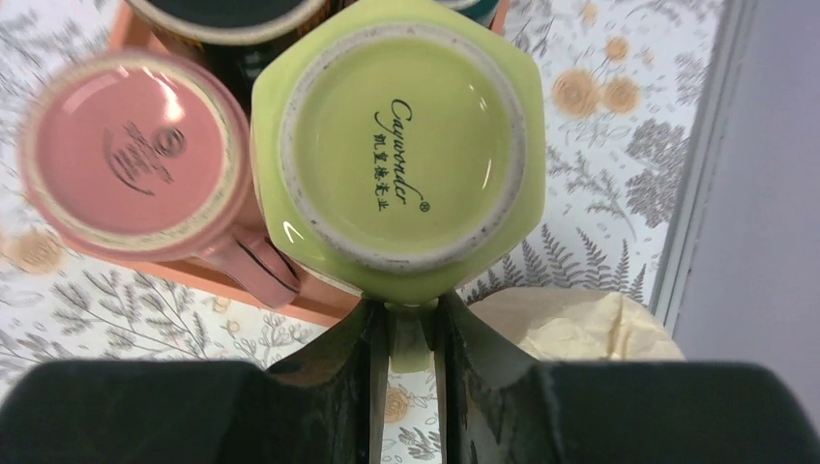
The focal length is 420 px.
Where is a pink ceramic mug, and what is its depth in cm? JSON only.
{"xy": [134, 159], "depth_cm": 16.4}
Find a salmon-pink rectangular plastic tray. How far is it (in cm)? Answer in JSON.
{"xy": [323, 304], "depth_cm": 28.1}
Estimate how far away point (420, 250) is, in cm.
7.8
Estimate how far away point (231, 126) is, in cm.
16.9
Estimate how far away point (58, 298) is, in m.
0.27
